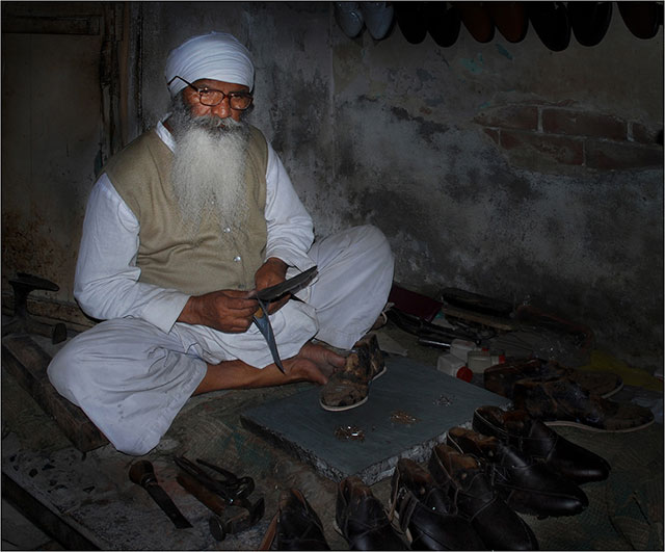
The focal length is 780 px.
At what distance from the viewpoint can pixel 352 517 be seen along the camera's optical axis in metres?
2.42

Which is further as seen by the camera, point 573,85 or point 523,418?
point 573,85

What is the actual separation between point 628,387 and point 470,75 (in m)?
1.78

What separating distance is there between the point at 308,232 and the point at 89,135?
1376mm

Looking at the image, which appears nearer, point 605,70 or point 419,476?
point 419,476

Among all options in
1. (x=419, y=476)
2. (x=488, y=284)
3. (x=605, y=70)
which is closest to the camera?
(x=419, y=476)

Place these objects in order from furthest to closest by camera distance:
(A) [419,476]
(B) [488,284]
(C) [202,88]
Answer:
1. (B) [488,284]
2. (C) [202,88]
3. (A) [419,476]

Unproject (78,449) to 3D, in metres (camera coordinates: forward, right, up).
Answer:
(3.08, -1.00, -0.68)

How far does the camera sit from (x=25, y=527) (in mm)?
3051

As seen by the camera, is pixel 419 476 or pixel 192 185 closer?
pixel 419 476

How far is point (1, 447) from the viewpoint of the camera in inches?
124

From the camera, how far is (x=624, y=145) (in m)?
3.59

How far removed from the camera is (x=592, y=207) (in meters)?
3.78

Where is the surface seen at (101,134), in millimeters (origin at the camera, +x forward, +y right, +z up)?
(3996, -1177, 720)

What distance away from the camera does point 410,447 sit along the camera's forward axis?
2.87 m

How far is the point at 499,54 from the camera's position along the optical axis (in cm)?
399

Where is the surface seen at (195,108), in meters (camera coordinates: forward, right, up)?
(3.04, -0.53, 0.65)

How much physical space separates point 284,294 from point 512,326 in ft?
4.64

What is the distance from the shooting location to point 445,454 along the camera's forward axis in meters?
2.62

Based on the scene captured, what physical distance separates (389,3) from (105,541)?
3.03m

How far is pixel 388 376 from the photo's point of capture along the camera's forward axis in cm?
348

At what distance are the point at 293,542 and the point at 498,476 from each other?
759 millimetres

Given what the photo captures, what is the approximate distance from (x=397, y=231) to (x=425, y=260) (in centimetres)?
26
